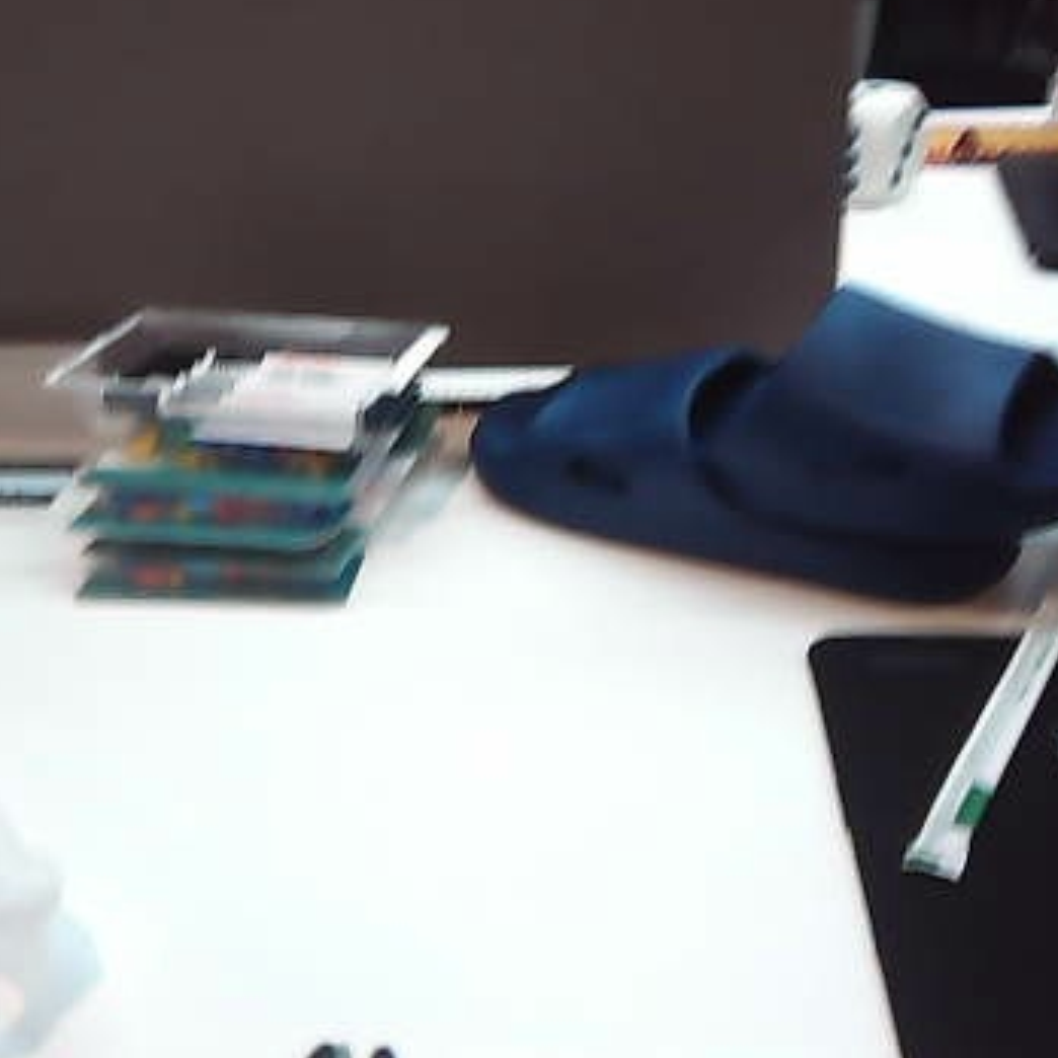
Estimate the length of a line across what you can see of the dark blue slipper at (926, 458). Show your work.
True span ≈ 9.3 cm
Opposite edges: (899, 537), (970, 336)
Apparent span = sqrt((970 - 899)^2 + (537 - 336)^2) = 213 px
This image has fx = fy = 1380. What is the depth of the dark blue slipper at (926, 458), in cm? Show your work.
Distance from the camera = focal length * true span / apparent span = 1380 * 9.3 / 213 = 60.3 cm
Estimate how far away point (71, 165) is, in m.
0.765
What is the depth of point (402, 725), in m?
0.542
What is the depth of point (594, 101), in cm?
72.4
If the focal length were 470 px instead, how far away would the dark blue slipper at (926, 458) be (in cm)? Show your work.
Distance from the camera = focal length * true span / apparent span = 470 * 9.3 / 213 = 20.5 cm
